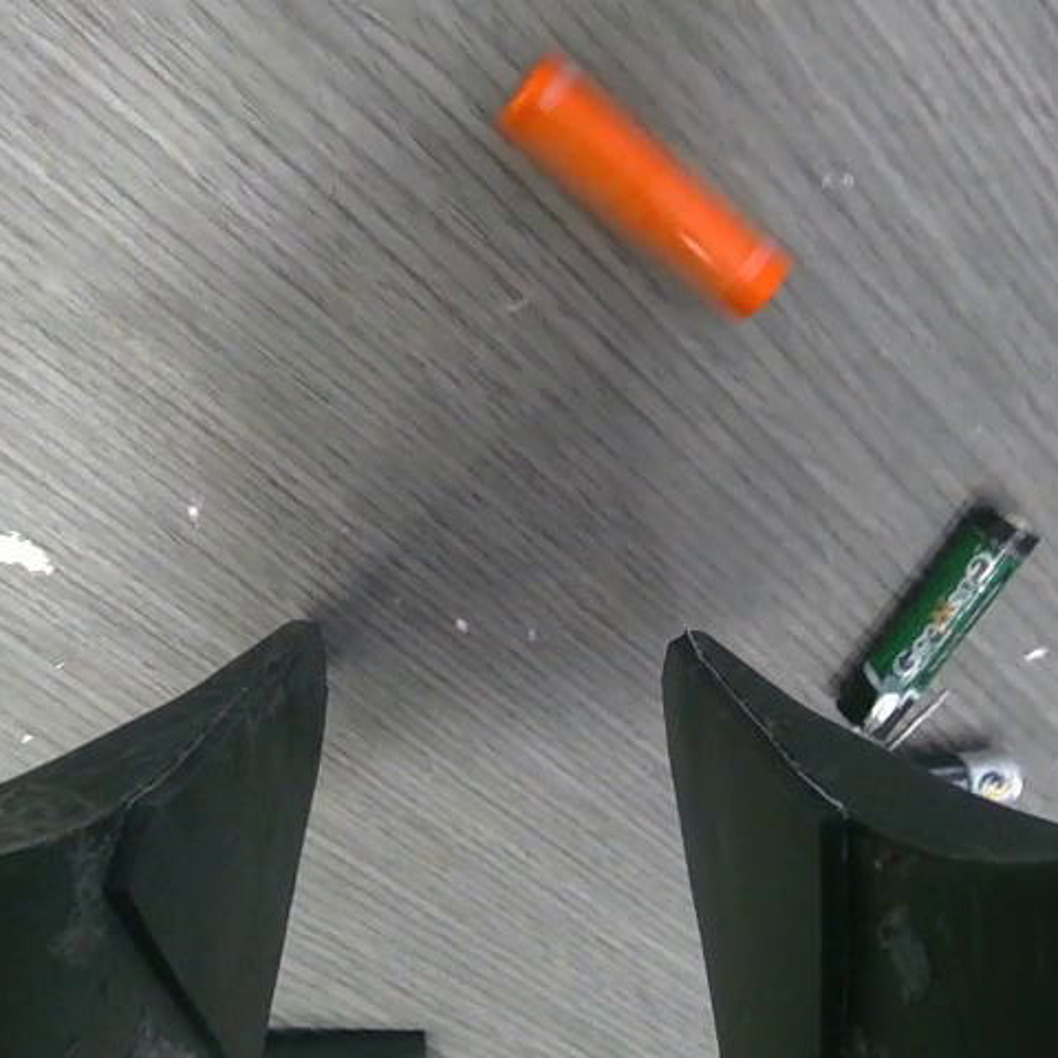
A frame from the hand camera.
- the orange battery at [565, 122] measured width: 1 cm
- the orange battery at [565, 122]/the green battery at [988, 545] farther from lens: the green battery
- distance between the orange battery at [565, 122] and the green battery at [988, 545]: 9 cm
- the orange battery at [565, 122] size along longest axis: 4 cm
